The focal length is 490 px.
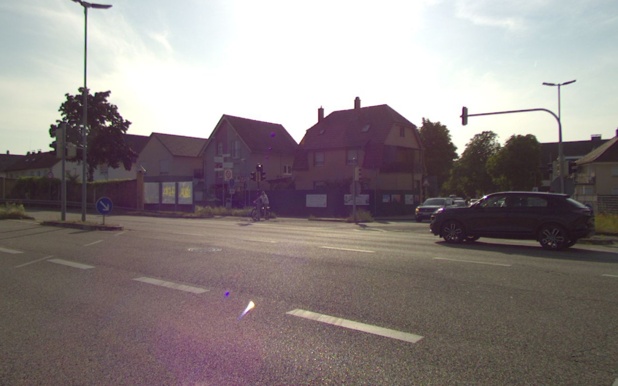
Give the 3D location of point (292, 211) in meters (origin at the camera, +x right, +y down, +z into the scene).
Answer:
(-1.52, 1.54, 42.09)

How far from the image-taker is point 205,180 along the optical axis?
6028 cm

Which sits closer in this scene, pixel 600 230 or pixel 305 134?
pixel 600 230

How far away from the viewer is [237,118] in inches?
2345

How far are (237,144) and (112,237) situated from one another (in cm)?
4482

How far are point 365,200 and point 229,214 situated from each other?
37.7ft

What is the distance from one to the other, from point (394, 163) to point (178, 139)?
35989 mm

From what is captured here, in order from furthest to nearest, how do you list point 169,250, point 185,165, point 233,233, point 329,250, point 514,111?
point 185,165 > point 514,111 > point 233,233 > point 329,250 > point 169,250

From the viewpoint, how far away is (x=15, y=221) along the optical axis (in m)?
19.2

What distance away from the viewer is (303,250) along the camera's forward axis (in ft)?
37.7

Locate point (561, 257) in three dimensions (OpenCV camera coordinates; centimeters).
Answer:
(566, 140, 1175)

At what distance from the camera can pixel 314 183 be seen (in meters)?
50.7

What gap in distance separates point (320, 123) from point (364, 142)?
318 inches

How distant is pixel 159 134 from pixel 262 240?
189 feet

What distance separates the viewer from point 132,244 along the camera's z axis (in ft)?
39.1

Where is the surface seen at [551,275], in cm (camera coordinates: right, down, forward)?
(399, 132, 864)

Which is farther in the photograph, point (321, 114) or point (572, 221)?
point (321, 114)

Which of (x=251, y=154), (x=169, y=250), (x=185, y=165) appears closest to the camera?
(x=169, y=250)

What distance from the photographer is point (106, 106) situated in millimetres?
48765

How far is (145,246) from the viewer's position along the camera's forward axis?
11.3 m

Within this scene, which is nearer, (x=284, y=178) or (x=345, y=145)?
(x=345, y=145)

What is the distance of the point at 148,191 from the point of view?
111ft

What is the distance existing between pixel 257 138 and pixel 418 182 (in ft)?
68.0
